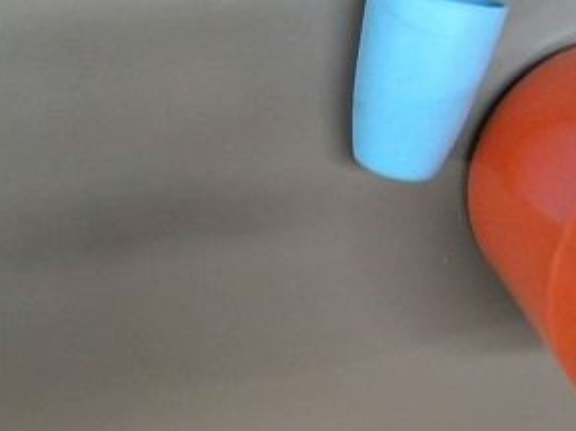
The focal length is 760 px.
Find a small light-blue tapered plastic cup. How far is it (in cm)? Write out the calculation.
Location: (428, 32)
Edge pixels: (356, 68), (478, 93)
Apparent span = sqrt((478 - 356)^2 + (93 - 68)^2) = 125 px
Real span: about 7.0 cm
Depth = focal length * real span / apparent span = 760 * 7.0 / 125 = 42.6 cm
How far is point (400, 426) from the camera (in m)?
0.567
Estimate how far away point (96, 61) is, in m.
0.459
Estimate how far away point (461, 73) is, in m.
0.409
